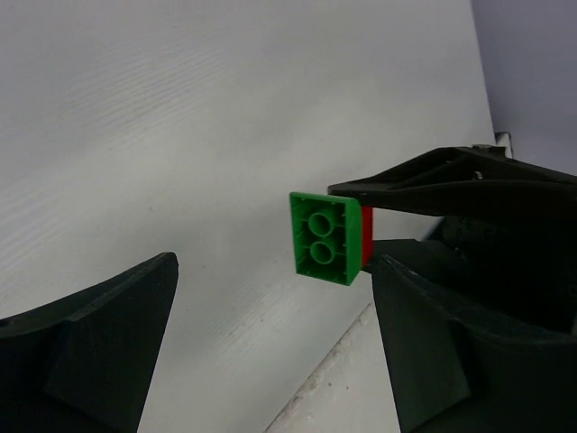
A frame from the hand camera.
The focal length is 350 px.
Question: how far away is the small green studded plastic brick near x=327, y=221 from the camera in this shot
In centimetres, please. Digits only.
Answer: 18

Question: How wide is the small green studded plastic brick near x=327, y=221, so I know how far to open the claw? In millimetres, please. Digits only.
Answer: 34

